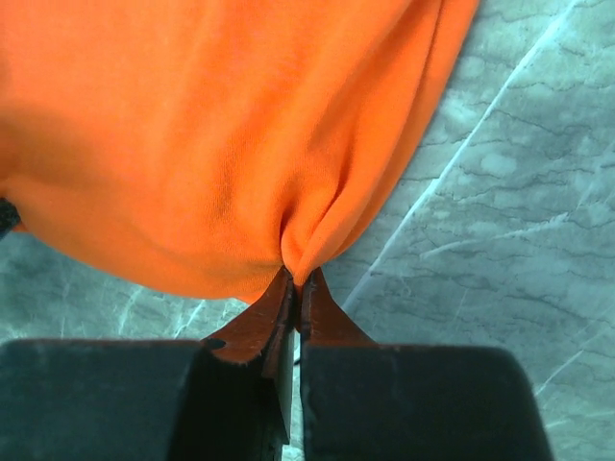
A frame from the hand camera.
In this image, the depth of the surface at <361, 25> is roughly 111 millimetres.
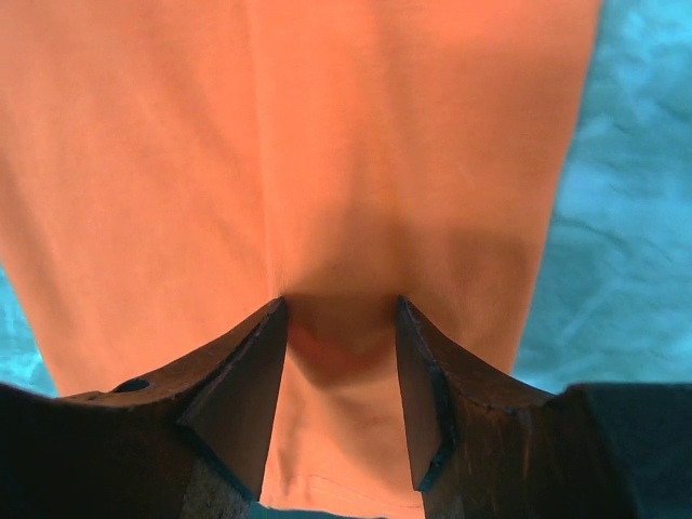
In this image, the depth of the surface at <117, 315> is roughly 176 millimetres.
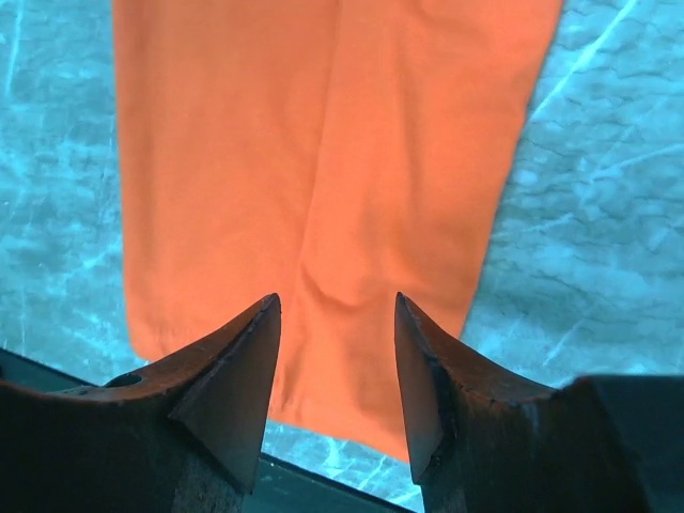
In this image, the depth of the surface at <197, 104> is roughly 213 millimetres.
